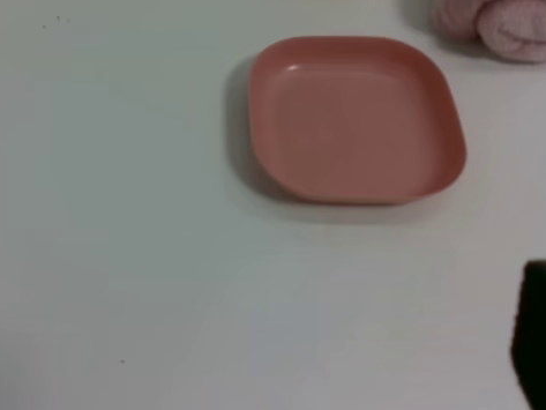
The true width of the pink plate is 5.2 in.
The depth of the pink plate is 18.3 in.
